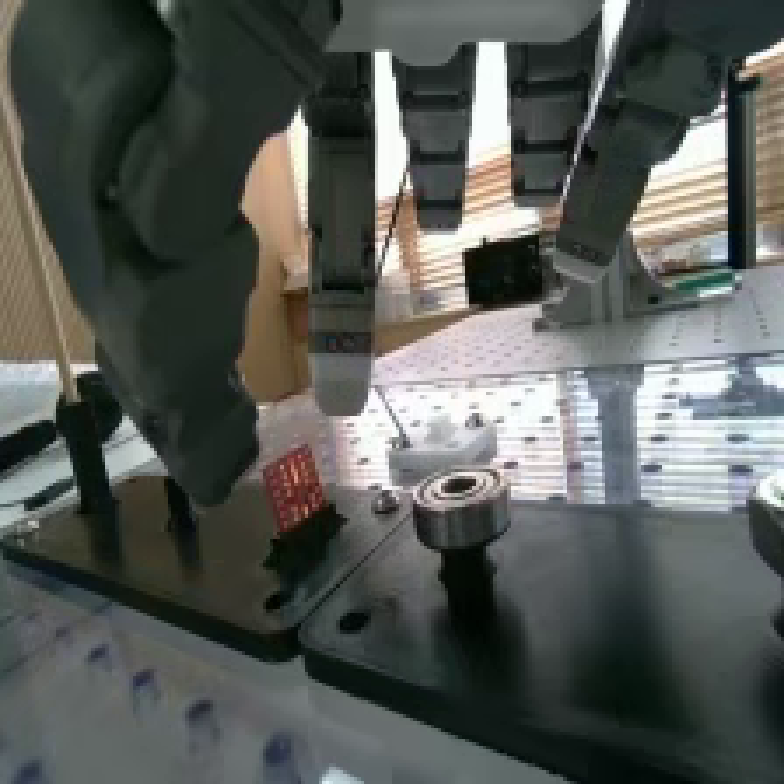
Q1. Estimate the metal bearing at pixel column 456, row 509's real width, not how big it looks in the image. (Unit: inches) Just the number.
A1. 0.9

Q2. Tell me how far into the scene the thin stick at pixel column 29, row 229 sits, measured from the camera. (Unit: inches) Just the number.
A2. 8.6

